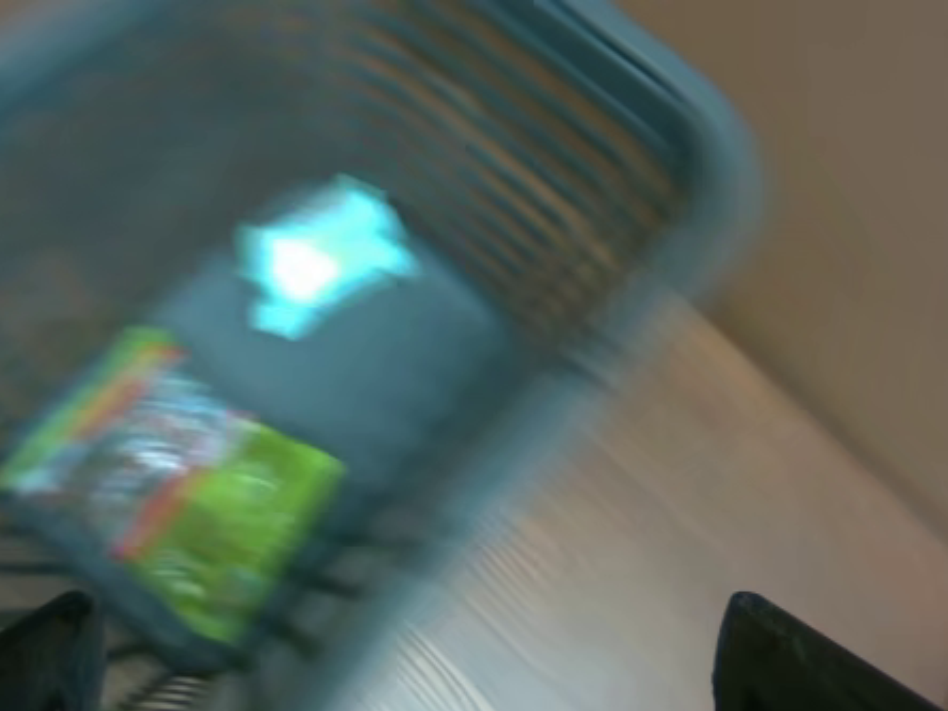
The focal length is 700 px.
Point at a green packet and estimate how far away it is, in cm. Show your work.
Location: (210, 564)
Edges: (175, 611), (292, 440)
Apparent size = √((292 − 175)² + (611 − 440)²) = 207 px
True size ≈ 13.8 cm
Depth = focal length × true size ÷ apparent size = 700 × 13.8 ÷ 207 = 46.7 cm
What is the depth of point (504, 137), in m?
0.430
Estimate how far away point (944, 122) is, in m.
0.412
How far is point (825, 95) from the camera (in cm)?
45.0
